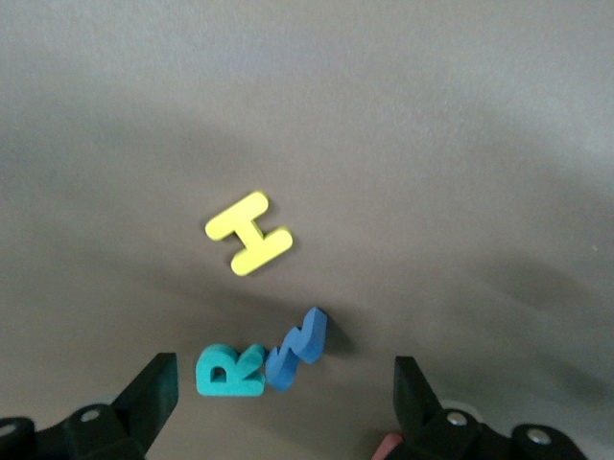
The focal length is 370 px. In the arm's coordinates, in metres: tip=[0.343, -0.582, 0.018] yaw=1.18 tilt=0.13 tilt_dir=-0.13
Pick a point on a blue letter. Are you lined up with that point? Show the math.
Blue letter: pixel (296, 348)
Going straight down, the gripper lands at: (286, 372)
Gap right in the image ≈ 0.005 m
Gap up in the image ≈ 0.012 m
Image right, in the arm's axes = (cos(yaw), sin(yaw)) = (cos(1.18), sin(1.18)) = (0.381, 0.925)
Image up, in the arm's axes = (-sin(yaw), cos(yaw)) = (-0.925, 0.381)
Move = gap right × image right + gap up × image up = 0.005 × (0.381, 0.925) + 0.012 × (-0.925, 0.381) = (-0.009, 0.009) m
Goal = tip + move = (0.343, -0.582) + (-0.009, 0.009) = (0.334, -0.573) m
Distance to move = √((-0.009)² + 0.009²) = 0.013 m
Lined up (within 0.02 m)? 0.013 < 0.02, so yes
